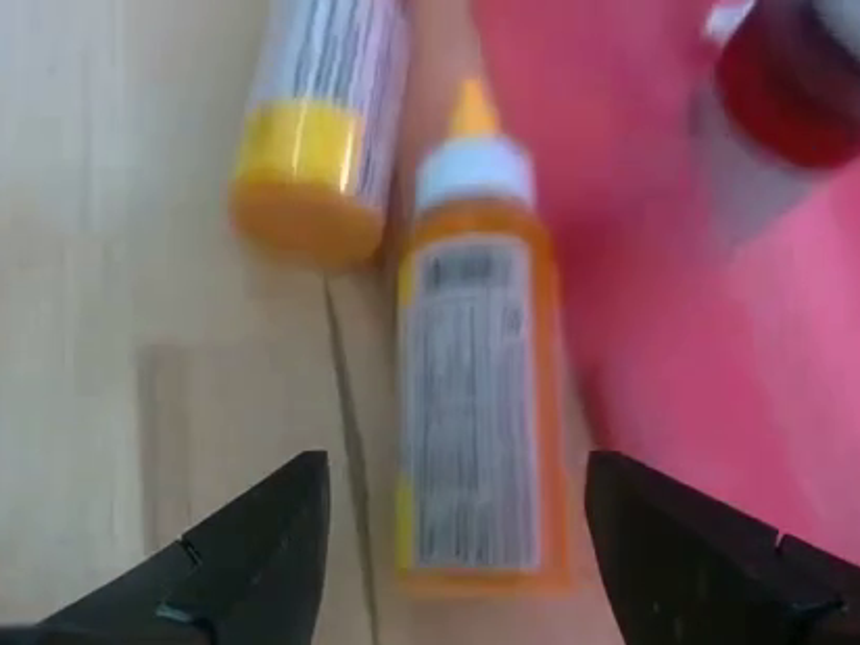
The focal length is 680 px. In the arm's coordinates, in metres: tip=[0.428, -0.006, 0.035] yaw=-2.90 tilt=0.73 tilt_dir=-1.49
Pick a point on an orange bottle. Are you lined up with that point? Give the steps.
Orange bottle: at (472, 376)
Where the gripper would land if it went straight down: (459, 501)
Offset right in the image ≈ 0.003 m
Offset up in the image ≈ 0.023 m
Image right, in the arm's axes = (cos(yaw), sin(yaw)) = (cos(-2.90), sin(-2.90)) = (-0.971, -0.239)
Image up, in the arm's axes = (-sin(yaw), cos(yaw)) = (0.239, -0.971)
Move = offset right × image right + offset up × image up = 0.003 × (-0.971, -0.239) + 0.023 × (0.239, -0.971) = (0.003, -0.023) m
Goal = tip + move = (0.428, -0.006) + (0.003, -0.023) = (0.431, -0.029) m
Distance to move = √(0.003² + (-0.023)²) = 0.023 m
Lined up (within 0.02 m)? 0.023 ≥ 0.02, so no
